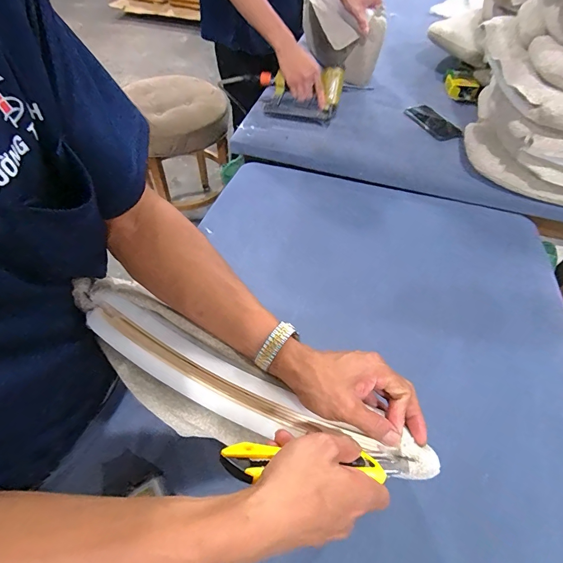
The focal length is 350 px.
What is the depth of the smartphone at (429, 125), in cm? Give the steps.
Edge pixels: (410, 107), (454, 138)
Actual span across the view ≈ 15.0 cm
Apparent span = √((454 - 410)² + (138 - 107)²) = 54 px
Depth = focal length · actual span / apparent span = 350 · 15.0 / 54 = 97.2 cm
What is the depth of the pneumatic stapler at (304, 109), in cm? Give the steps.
Edge pixels: (265, 101), (339, 101)
Actual span across the view ≈ 19.5 cm
Apparent span = 339 - 265 = 74 px
Depth = focal length · actual span / apparent span = 350 · 19.5 / 74 = 92.2 cm
